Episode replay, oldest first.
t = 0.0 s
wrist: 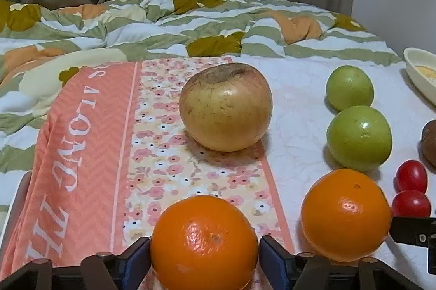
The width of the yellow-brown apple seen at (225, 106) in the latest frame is 6.7 centimetres.
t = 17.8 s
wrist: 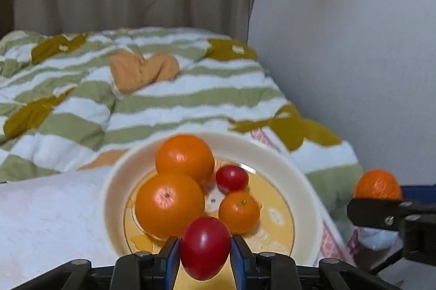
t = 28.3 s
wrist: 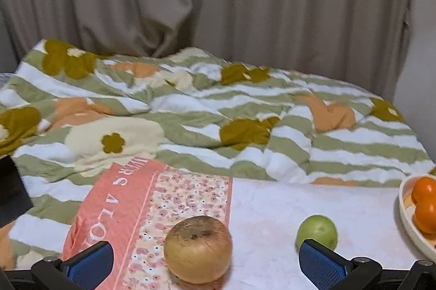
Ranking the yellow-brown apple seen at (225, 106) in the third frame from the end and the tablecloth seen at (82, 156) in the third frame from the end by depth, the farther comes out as the tablecloth.
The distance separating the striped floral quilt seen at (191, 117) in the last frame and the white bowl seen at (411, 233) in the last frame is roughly 69.7 centimetres.
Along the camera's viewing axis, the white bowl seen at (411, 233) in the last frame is 33.0 centimetres out.
